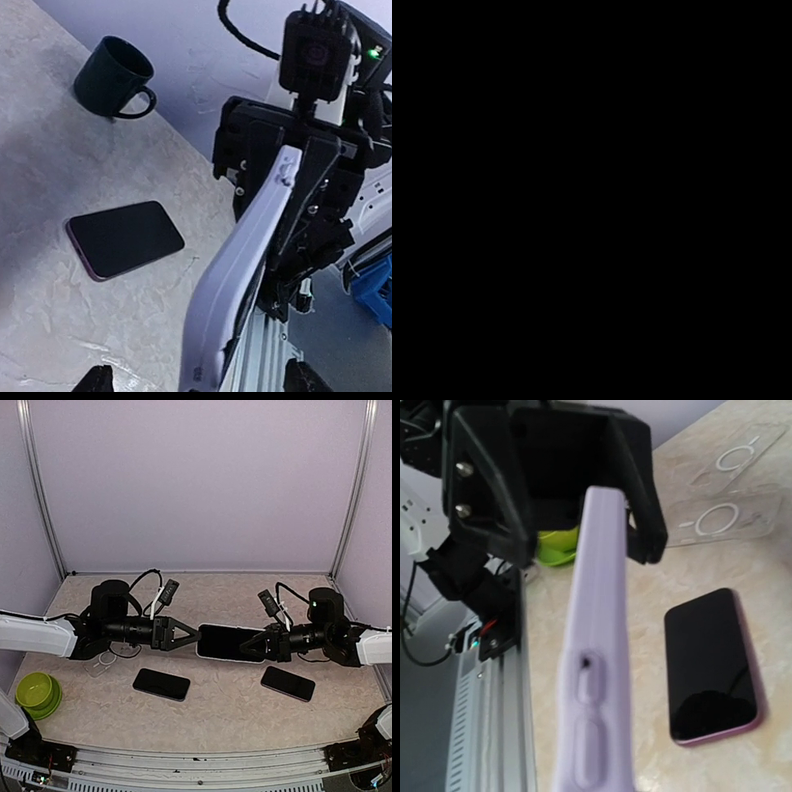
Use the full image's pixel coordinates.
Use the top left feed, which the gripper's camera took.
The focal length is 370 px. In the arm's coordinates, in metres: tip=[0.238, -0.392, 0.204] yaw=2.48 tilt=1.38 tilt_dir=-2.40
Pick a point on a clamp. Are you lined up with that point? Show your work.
Clamp: at (237, 272)
Where the gripper would land if lowered straight down: (199, 381)
Error right in the image ≈ -0.008 m (as if seen from straight overhead; perspective puts the point's pixel right of the landing spot)
Error up in the image ≈ 0.020 m
Image right, in the arm's axes = (cos(yaw), sin(yaw)) = (cos(2.48), sin(2.48)) = (-0.789, 0.614)
Image up, in the arm's axes = (-sin(yaw), cos(yaw)) = (-0.614, -0.789)
Move = error right × image right + error up × image up = -0.008 × (-0.789, 0.614) + 0.020 × (-0.614, -0.789) = (-0.006, -0.021) m
Target = tip + move = (0.238, -0.392) + (-0.006, -0.021) = (0.232, -0.413) m
Distance to move = √((-0.006)² + (-0.021)²) = 0.022 m
Lined up (within 0.02 m)? 0.022 ≥ 0.02, so no
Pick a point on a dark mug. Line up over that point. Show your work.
Dark mug: at (112, 77)
Where the gripper would land if lowered straight down: (199, 381)
Error right in the image ≈ -0.032 m
Error up in the image ≈ 0.412 m
Image right, in the arm's axes = (cos(yaw), sin(yaw)) = (cos(2.48), sin(2.48)) = (-0.789, 0.614)
Image up, in the arm's axes = (-sin(yaw), cos(yaw)) = (-0.614, -0.789)
Move = error right × image right + error up × image up = -0.032 × (-0.789, 0.614) + 0.412 × (-0.614, -0.789) = (-0.228, -0.345) m
Target = tip + move = (0.238, -0.392) + (-0.228, -0.345) = (0.010, -0.737) m
Distance to move = √((-0.228)² + (-0.345)²) = 0.414 m
Lined up before moving (within 0.02 m)? 0.414 ≥ 0.02, so no
